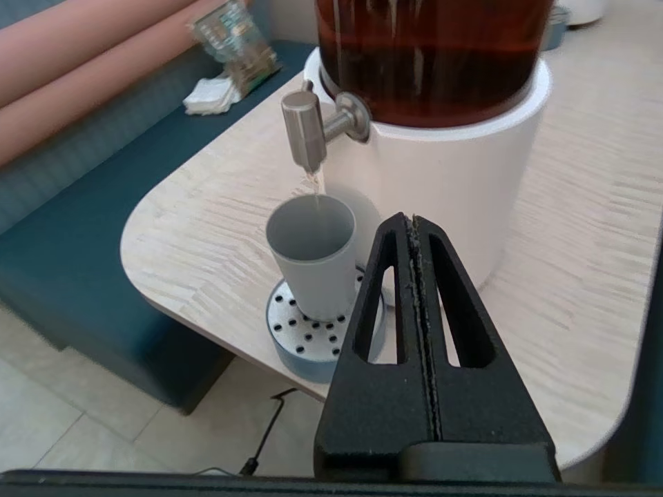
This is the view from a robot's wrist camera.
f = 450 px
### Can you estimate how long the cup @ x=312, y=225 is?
The estimate for the length of the cup @ x=312, y=225 is 0.119m.

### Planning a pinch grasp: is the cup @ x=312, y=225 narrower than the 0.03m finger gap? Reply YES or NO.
NO.

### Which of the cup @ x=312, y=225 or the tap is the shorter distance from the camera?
Comparing the cup @ x=312, y=225 and the tap, the smaller distance from the camera belongs to the tap.

